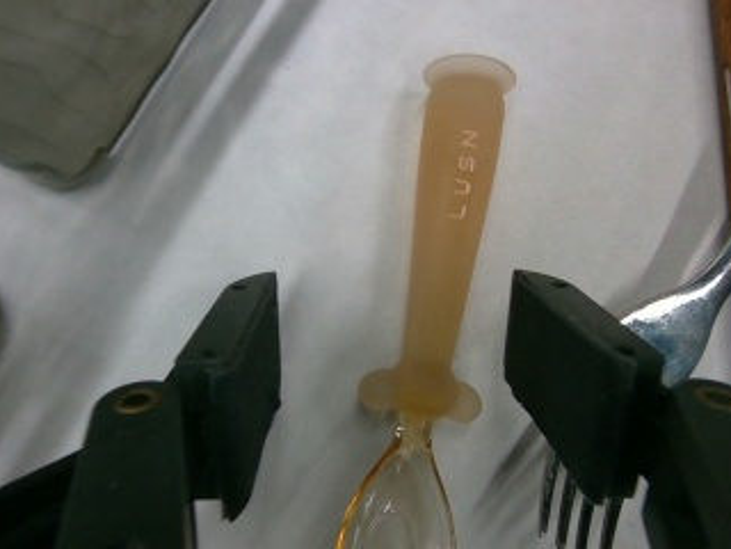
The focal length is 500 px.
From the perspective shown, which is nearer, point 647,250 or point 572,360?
point 572,360

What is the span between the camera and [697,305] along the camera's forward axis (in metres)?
0.12

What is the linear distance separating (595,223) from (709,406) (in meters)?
0.07

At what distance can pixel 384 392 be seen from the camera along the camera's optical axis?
0.356 ft

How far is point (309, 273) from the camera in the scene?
118 millimetres

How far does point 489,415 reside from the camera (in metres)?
0.12

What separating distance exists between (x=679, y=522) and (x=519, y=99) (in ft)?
0.33

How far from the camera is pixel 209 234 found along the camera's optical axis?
11.8cm

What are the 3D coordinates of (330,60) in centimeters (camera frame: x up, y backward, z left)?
(5.4, -12.5, 0.9)

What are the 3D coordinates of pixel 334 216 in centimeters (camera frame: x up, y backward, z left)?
(1.4, -12.0, 0.8)

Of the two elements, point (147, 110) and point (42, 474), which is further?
point (147, 110)

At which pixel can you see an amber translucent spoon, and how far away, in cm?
(458, 207), 11.3 cm

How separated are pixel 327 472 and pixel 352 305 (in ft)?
0.13

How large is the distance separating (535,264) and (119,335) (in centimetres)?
10.1

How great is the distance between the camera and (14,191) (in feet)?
0.38

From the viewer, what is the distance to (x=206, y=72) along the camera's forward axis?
0.12 m

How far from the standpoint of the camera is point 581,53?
0.428 feet

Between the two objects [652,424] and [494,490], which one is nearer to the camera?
[652,424]
